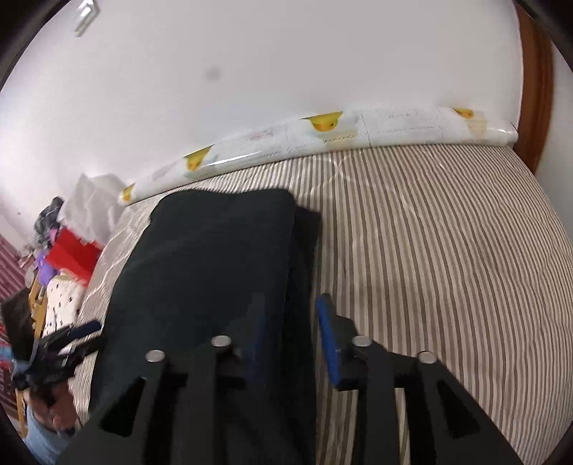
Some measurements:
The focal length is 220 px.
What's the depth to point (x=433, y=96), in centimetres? 24.7 centimetres
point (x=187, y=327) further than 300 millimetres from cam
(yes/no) no
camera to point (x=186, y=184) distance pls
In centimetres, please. 39.5 centimetres
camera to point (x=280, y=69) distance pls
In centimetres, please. 26.2 centimetres
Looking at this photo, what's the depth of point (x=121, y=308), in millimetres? 177 millimetres
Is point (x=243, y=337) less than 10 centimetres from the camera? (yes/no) yes
